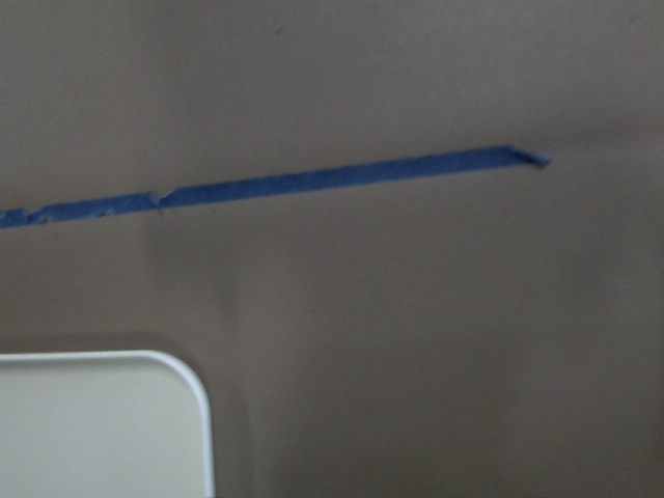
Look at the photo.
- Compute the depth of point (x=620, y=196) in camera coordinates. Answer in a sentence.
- The camera's distance to point (x=620, y=196) comes out to 25.5 centimeters.
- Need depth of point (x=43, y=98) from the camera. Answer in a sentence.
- The depth of point (x=43, y=98) is 29.0 centimeters.
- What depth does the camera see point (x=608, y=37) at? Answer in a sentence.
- Point (x=608, y=37) lies at roughly 25.4 centimeters from the camera.
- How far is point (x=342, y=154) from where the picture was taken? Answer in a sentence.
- The estimated depth of point (x=342, y=154) from the camera is 27.0 centimeters.
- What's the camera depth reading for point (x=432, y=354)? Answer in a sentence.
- Relative to the camera, point (x=432, y=354) sits at a depth of 26.6 centimeters.
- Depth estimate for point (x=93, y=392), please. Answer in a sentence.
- The camera's distance to point (x=93, y=392) comes out to 28.7 centimeters.
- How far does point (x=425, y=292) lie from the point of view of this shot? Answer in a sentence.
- Point (x=425, y=292) has a depth from the camera of 26.6 centimeters.
